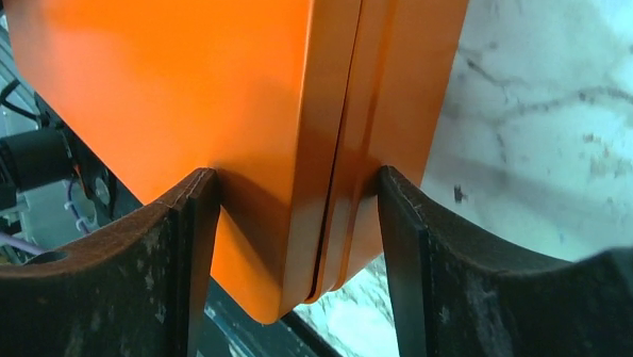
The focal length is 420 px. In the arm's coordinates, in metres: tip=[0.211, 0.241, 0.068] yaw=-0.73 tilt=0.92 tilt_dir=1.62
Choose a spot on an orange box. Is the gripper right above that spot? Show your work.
Orange box: pixel (165, 2)
Where the gripper would land: (299, 176)
Error right in the picture ≈ -0.041 m
Error up in the picture ≈ 0.060 m
Picture right, in the arm's axes = (cos(yaw), sin(yaw)) = (cos(-0.73), sin(-0.73)) = (0.745, -0.667)
Picture up, in the arm's axes = (-sin(yaw), cos(yaw)) = (0.667, 0.745)
Move = error right × picture right + error up × picture up = -0.041 × (0.745, -0.667) + 0.060 × (0.667, 0.745) = (0.009, 0.072) m
Goal = tip + move = (0.211, 0.241) + (0.009, 0.072) = (0.220, 0.313) m
Length of the move = √(0.009² + 0.072²) = 0.073 m
Lined up (within 0.02 m)? 0.073 ≥ 0.02, so no
